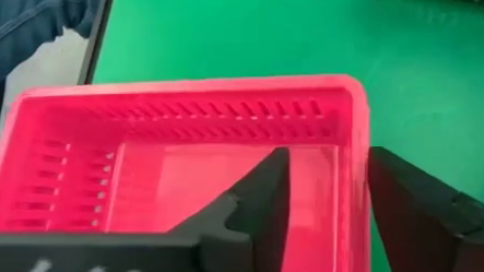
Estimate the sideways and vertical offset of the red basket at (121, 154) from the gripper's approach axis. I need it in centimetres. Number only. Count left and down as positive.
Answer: 10.6, 4.0
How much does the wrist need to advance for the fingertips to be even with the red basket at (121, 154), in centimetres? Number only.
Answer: 7.6
